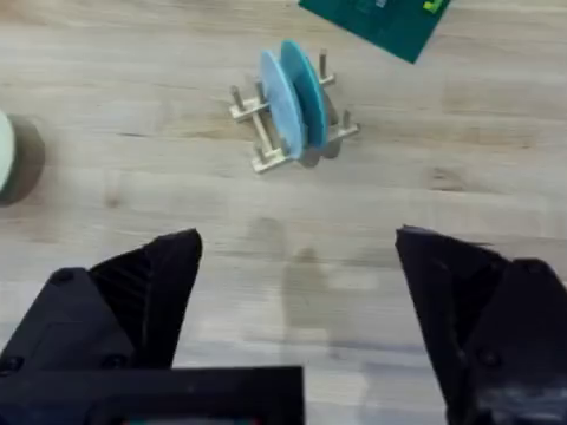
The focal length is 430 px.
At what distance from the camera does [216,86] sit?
0.52 meters

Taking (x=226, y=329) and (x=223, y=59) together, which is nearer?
(x=226, y=329)

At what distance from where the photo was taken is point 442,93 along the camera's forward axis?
500mm

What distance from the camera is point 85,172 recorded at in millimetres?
516

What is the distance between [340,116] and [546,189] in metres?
0.24

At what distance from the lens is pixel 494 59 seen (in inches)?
19.74

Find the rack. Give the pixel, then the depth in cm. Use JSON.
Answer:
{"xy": [261, 124], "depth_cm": 49.9}

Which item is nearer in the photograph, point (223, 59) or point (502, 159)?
point (502, 159)

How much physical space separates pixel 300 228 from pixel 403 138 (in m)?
0.16

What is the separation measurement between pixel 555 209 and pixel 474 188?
0.09 metres

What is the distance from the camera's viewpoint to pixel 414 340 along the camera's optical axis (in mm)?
460

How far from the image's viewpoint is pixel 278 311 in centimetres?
47.6

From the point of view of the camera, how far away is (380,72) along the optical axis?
0.51 metres

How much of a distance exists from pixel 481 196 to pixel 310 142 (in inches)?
8.07

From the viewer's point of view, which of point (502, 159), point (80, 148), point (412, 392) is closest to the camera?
point (412, 392)

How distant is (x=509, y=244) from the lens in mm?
468

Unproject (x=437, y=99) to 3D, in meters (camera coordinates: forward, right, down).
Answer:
(0.499, 0.180, -0.132)

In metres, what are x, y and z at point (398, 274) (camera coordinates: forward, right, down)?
(0.472, 0.126, 0.068)
